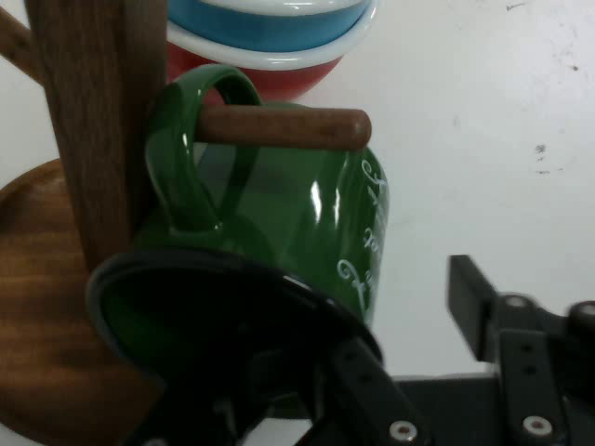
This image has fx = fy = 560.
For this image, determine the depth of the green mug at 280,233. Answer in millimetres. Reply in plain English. It's about 151 mm away.
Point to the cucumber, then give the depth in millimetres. I don't see a cucumber.
